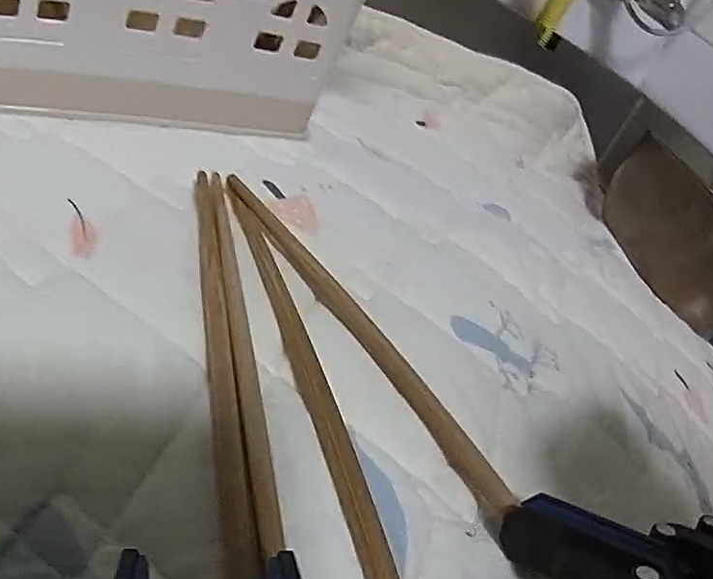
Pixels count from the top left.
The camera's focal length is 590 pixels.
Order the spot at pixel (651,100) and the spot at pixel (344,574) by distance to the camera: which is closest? the spot at pixel (344,574)
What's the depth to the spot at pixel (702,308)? roughly 0.418 metres
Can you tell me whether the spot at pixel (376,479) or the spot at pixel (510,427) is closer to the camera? the spot at pixel (376,479)
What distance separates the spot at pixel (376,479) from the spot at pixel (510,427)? roughly 0.073 metres
